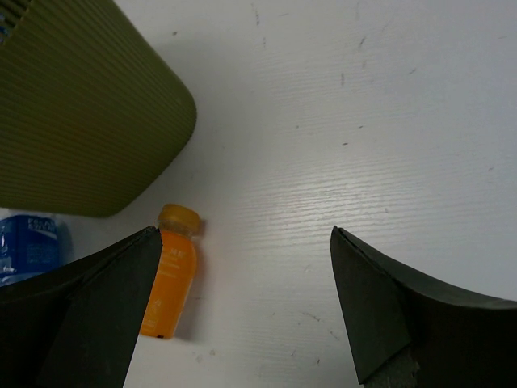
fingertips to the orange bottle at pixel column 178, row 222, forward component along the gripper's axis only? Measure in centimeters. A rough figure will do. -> 9 centimeters
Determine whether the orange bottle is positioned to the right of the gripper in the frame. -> no
